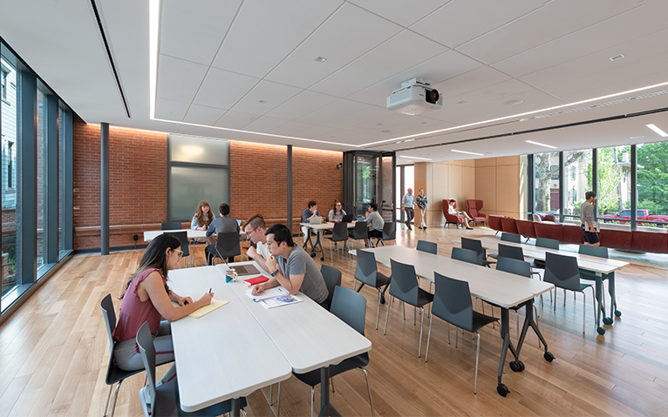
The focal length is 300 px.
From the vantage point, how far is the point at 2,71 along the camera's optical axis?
12.7 feet

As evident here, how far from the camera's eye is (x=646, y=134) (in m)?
7.14

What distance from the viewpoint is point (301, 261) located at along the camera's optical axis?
2514mm

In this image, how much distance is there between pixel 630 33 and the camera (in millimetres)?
2795

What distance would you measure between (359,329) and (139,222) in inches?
315

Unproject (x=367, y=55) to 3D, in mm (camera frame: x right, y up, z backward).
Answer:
(375, 1715, -3344)

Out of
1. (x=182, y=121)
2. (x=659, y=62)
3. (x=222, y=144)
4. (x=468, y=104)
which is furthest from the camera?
(x=222, y=144)

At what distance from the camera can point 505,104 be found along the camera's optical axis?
509 centimetres

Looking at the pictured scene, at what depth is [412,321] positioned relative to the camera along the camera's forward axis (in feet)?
12.6

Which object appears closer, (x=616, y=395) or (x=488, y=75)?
(x=616, y=395)

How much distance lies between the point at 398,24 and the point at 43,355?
4.66 metres

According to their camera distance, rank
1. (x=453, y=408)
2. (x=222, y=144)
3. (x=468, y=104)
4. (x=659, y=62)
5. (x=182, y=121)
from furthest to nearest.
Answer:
(x=222, y=144) → (x=182, y=121) → (x=468, y=104) → (x=659, y=62) → (x=453, y=408)

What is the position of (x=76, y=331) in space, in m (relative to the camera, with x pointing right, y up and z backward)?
(-2.97, -1.42, -3.45)

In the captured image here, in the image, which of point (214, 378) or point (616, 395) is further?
point (616, 395)

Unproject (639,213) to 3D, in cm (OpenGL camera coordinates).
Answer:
(955, -16, -935)

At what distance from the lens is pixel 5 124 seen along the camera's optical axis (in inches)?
156

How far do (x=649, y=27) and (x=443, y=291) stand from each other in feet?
9.90

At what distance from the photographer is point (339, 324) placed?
1974 millimetres

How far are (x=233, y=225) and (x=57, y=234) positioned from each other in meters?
3.64

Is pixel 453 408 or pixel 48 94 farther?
pixel 48 94

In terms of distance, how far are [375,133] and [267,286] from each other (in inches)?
234

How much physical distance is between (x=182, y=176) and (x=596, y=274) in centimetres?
919

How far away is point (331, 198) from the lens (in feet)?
37.1
